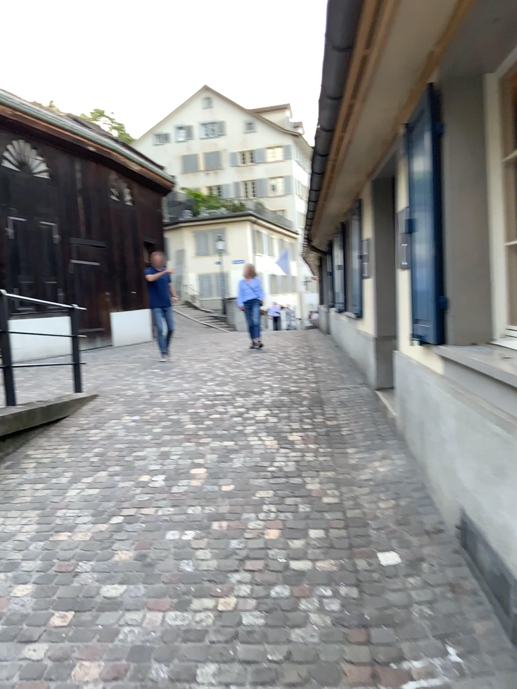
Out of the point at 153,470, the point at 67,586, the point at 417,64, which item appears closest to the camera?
the point at 67,586

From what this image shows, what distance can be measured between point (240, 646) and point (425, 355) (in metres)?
1.61

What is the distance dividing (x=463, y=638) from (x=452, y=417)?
0.89 m

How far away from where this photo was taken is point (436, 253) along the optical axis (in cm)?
281

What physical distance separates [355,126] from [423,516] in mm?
2490

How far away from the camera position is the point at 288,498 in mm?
3318

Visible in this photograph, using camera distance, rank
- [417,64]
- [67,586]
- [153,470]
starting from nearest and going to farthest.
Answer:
[67,586], [417,64], [153,470]

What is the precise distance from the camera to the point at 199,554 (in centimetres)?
274

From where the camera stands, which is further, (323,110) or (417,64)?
(323,110)

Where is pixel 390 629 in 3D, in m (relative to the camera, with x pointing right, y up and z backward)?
(0.49, -1.08, -2.13)

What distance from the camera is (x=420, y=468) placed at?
132 inches

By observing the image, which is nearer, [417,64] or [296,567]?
[296,567]

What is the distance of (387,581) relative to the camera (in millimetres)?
2426

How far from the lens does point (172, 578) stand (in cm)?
255

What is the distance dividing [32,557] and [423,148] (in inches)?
109

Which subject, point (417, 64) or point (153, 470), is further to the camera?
point (153, 470)

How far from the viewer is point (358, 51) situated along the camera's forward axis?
2.84 m

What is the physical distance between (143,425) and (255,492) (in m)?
1.80

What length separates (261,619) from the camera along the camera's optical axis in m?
2.24

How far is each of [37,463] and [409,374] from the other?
266 cm

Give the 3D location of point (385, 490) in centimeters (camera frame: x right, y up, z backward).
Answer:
(73, -88, -330)

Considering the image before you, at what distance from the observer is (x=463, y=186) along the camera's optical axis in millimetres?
2697

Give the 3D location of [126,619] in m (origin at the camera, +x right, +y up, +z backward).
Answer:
(-0.52, -1.12, -2.28)
